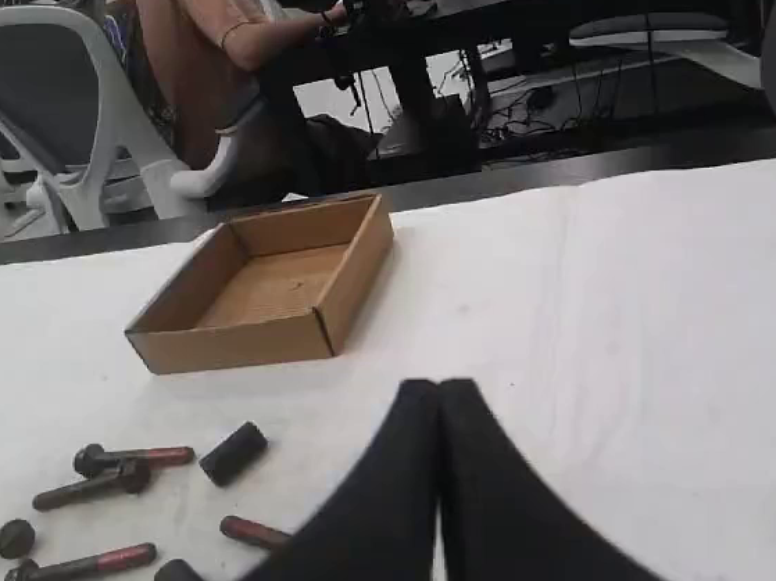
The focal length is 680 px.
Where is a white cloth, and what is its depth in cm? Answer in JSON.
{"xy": [667, 333], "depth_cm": 36.6}
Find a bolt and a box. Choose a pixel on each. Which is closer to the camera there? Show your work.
Bolt: at (129, 479), depth ≈ 37.6 cm
Box: at (275, 287), depth ≈ 53.3 cm
Depths: 37.6 < 53.3
Answer: bolt
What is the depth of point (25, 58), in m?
1.35
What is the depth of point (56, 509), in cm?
38.3
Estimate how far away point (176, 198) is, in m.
1.51
